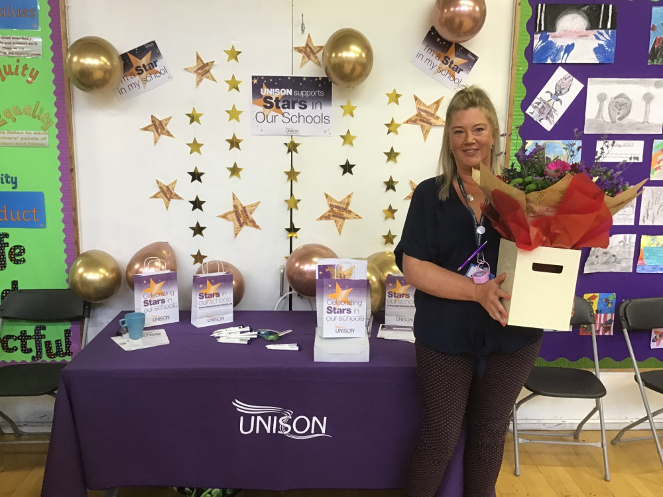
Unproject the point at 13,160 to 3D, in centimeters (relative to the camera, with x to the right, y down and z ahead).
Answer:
(-163, -45, 236)

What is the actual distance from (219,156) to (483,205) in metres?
1.52

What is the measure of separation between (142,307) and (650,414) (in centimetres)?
262

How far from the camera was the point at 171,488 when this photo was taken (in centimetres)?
199

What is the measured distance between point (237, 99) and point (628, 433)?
2.90 meters

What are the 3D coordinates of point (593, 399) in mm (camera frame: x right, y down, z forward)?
(1566, 907, 2760)

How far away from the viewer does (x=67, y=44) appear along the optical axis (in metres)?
2.30

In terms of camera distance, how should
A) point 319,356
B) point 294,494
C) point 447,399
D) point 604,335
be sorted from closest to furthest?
point 447,399, point 319,356, point 294,494, point 604,335

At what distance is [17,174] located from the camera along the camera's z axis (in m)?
2.37

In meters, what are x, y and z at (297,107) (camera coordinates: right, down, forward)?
(-0.18, -0.73, 2.39)

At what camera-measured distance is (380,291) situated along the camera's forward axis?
2.21 metres

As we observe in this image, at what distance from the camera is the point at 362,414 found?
178 cm

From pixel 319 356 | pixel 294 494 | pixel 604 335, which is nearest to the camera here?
pixel 319 356

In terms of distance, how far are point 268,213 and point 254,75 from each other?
0.71 m

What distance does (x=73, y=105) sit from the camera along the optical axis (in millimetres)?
2361

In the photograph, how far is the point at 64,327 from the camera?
8.14 ft

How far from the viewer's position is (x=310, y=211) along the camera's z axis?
2486 millimetres

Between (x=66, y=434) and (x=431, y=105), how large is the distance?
2.21m

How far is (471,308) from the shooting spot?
1.48 metres

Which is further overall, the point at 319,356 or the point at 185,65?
the point at 185,65

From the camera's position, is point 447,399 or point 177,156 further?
point 177,156

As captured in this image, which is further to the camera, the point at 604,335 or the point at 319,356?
the point at 604,335

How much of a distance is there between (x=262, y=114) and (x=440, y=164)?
116cm
